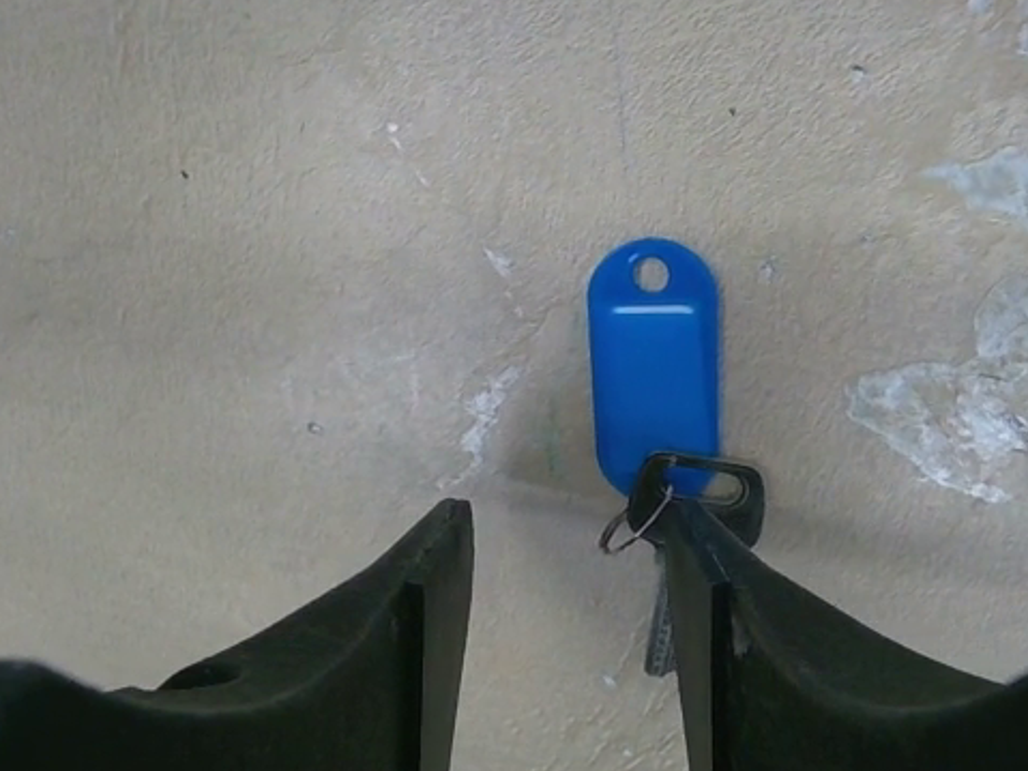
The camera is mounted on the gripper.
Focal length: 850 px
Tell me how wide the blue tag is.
22 mm
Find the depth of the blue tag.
144 mm
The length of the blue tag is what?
37 mm
